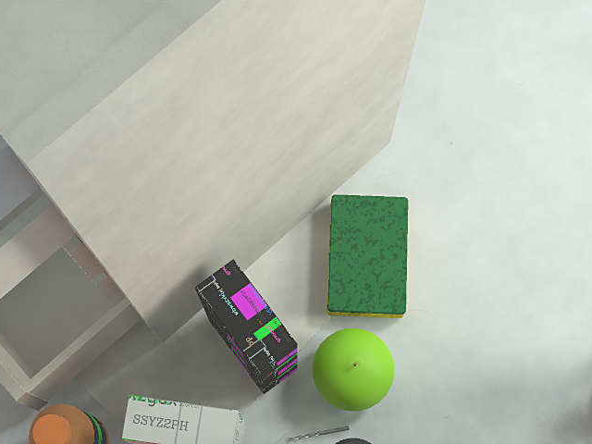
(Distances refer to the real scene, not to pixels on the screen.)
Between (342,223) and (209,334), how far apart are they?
0.166 meters

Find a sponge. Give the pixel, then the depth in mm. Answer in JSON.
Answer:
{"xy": [367, 256], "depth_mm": 1170}

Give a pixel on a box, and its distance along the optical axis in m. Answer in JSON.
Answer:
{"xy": [248, 326], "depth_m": 1.005}

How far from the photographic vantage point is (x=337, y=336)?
1130 mm

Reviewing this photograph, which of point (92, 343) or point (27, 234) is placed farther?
point (92, 343)

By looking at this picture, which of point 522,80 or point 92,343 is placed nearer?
point 92,343

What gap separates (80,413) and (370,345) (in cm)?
26.4

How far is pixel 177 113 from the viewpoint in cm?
68.4

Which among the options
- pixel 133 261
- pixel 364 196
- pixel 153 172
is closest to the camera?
pixel 153 172

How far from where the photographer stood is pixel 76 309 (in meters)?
1.168

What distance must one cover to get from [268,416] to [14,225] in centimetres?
48.8

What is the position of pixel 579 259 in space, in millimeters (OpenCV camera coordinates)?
(273, 36, 1203)

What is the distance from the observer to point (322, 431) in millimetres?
1161

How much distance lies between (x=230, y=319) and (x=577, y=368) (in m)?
0.367

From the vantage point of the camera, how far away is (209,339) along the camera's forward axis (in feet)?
3.880

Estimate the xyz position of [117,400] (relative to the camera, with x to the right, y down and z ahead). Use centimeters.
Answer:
(-16.9, 16.9, 116.9)

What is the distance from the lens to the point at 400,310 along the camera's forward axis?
115.9 cm

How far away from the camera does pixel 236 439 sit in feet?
3.375

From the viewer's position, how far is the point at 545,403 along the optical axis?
117.0cm
